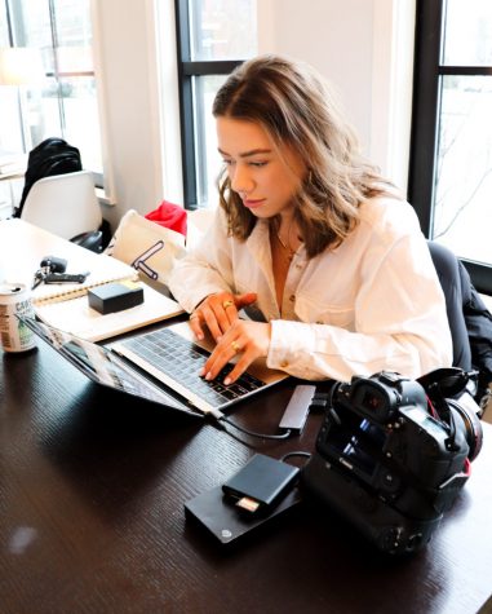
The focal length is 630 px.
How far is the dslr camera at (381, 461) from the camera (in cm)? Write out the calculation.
Opposite edges: (394, 373), (395, 556)
Real size ≈ 19.8 cm
Apparent size = √((395 - 394)² + (556 - 373)²) = 183 px
Depth = focal length × real size / apparent size = 630 × 19.8 / 183 = 68.2 cm
